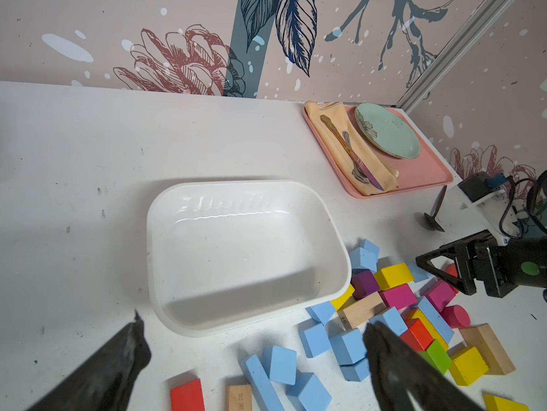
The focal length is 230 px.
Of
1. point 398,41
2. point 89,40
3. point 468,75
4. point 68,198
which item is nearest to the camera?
point 68,198

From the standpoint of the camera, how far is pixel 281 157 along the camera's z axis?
0.471 metres

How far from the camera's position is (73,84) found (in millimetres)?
382

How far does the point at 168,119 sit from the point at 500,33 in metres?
0.847

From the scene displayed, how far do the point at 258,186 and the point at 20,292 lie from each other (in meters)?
0.292

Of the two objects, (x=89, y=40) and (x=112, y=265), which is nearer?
(x=112, y=265)

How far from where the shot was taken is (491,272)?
322 mm

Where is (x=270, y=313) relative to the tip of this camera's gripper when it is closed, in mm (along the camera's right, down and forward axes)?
(5, 66, 168)

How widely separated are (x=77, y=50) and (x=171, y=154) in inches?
8.94

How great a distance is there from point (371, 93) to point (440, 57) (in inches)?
8.10

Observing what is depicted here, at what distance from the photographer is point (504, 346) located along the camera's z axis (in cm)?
43.5

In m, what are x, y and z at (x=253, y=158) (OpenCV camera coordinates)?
(-0.040, -0.086, 0.441)

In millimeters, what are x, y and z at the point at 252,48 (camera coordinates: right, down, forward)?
(-47, -314, 484)

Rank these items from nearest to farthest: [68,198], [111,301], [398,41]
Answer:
[111,301]
[68,198]
[398,41]

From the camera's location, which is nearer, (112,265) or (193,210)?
(112,265)

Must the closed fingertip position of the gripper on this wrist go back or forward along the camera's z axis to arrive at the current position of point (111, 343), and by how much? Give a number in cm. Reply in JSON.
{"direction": "back", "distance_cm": 2.1}

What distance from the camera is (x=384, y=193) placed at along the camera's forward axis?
515 mm

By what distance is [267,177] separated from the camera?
0.429 m

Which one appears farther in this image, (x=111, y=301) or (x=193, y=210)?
(x=193, y=210)

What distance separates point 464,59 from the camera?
0.703m

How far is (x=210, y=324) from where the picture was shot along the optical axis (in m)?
0.270

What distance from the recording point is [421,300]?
397 mm

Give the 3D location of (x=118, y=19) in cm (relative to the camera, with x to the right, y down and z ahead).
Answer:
(-25.4, -28.5, 34.9)

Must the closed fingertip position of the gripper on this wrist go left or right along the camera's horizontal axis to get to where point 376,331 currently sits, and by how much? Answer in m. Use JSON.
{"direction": "right", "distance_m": 0.047}

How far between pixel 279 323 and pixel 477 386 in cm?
31.5

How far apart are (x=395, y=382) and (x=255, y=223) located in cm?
29.1

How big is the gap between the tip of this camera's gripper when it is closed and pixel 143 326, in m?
0.215
